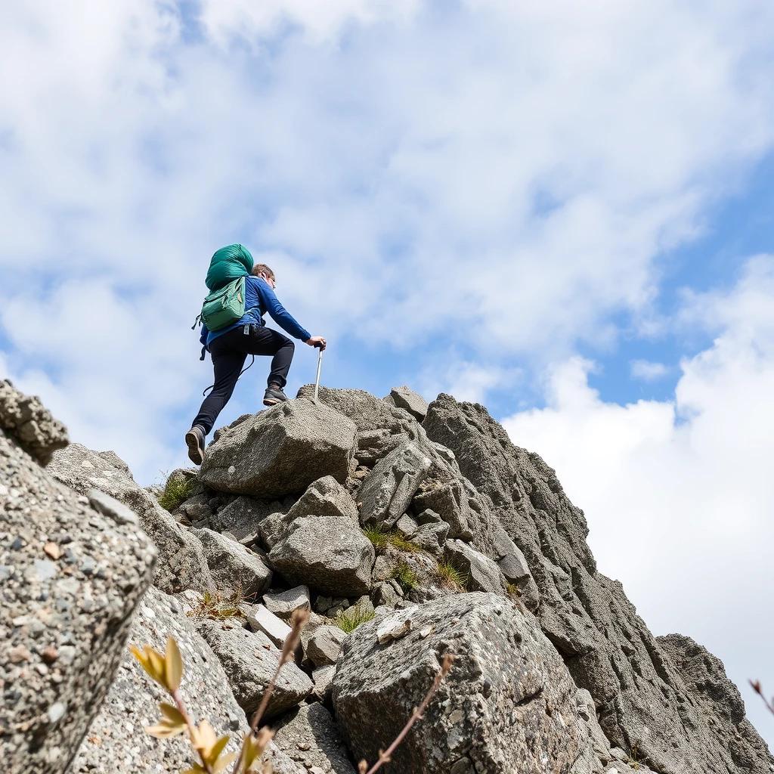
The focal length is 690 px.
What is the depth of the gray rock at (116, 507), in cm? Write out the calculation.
Opposite edges: (86, 493), (139, 524)
Physical size: about 27.5 cm
Apparent size = sqrt((139 - 86)^2 + (524 - 493)^2) = 61 px
Depth = focal length * physical size / apparent size = 690 * 27.5 / 61 = 311.1 cm
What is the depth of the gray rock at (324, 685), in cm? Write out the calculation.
Opposite edges: (328, 665), (322, 701)
Physical size: about 35.8 cm
Apparent size = sqrt((328 - 322)^2 + (701 - 665)^2) = 36 px
Depth = focal length * physical size / apparent size = 690 * 35.8 / 36 = 686.2 cm
